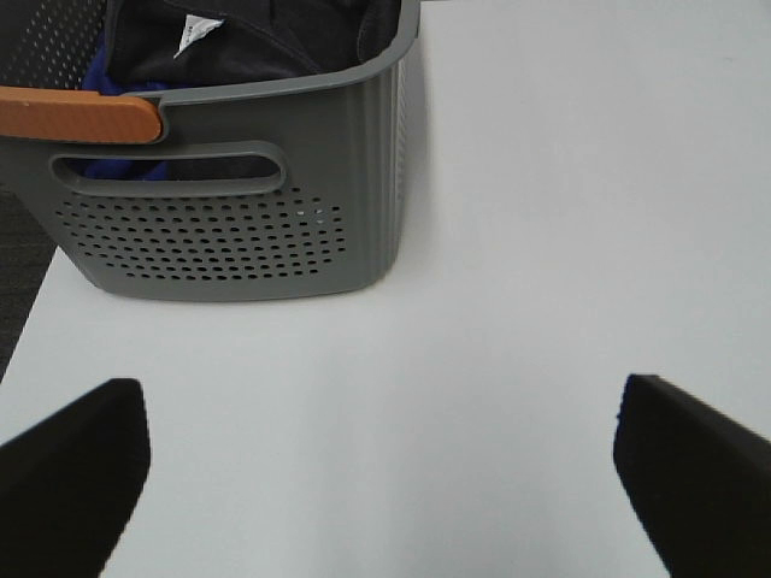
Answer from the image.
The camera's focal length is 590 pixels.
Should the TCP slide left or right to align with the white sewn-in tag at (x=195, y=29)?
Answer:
left
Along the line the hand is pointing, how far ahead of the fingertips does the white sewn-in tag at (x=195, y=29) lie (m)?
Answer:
0.337
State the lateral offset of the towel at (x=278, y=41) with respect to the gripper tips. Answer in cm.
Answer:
7.0 left
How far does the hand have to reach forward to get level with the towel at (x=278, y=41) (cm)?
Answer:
36.1
